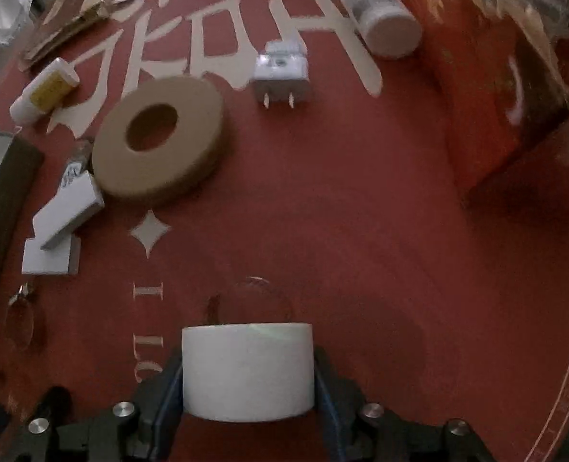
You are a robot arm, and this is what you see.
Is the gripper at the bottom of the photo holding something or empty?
It is holding a white cylindrical object.
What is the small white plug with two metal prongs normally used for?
Plugging into a power outlet
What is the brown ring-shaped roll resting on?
A red surface with pale lettering
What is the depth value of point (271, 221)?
141 mm.
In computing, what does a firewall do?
Filters network traffic to block unwanted connections
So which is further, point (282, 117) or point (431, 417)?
Point (282, 117).
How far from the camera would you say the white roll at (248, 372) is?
80 mm.
